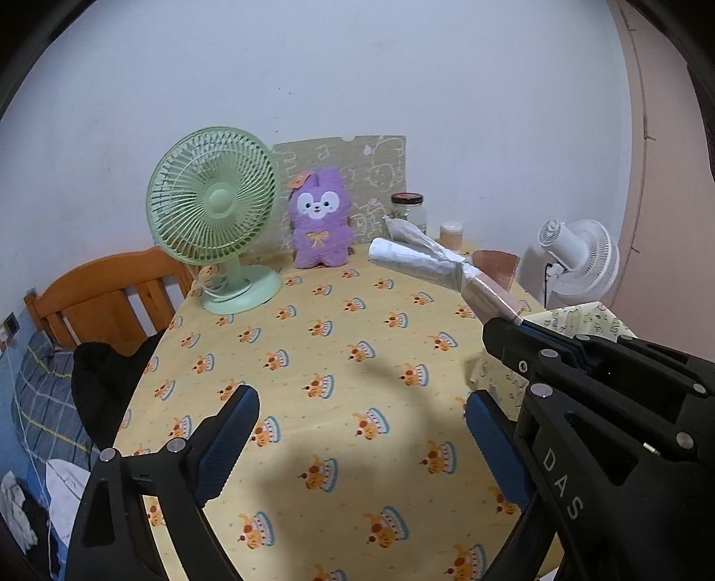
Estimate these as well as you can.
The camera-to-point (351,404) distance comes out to 30.3cm.
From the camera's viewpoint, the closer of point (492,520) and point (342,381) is point (492,520).
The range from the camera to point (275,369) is 35.3cm.
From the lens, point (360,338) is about 40.0cm away.
